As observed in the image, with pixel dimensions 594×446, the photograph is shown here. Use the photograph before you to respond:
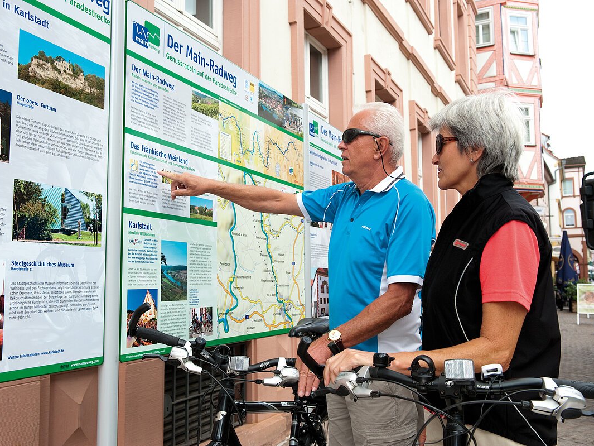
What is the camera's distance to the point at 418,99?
12.5 meters

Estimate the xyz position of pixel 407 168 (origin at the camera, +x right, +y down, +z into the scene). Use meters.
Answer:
(2.14, -1.05, 11.04)

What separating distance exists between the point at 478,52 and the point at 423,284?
95.6 feet

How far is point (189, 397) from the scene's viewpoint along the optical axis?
12.8 ft

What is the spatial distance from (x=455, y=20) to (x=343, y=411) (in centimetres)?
1649

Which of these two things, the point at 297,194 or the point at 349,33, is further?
the point at 349,33

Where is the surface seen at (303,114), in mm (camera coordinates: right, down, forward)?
(55, -973, 5100)

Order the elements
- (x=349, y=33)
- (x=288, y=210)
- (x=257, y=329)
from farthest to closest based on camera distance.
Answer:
(x=349, y=33), (x=257, y=329), (x=288, y=210)

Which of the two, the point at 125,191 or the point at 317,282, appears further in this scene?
the point at 317,282

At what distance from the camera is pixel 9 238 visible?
7.69ft

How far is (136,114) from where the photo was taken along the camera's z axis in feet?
9.83

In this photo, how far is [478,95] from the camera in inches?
84.5

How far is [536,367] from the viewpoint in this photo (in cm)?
181

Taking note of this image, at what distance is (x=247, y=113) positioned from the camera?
4.16 metres

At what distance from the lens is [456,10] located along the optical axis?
17.3 metres

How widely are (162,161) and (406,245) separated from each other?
1.44 metres

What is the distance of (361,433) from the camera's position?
104 inches

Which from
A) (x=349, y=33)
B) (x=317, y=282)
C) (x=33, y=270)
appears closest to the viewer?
(x=33, y=270)

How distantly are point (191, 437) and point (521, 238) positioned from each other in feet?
9.51

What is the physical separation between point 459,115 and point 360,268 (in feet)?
3.13

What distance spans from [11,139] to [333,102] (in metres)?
5.76

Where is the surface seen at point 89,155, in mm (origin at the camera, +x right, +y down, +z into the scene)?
(-1013, -329, 2745)
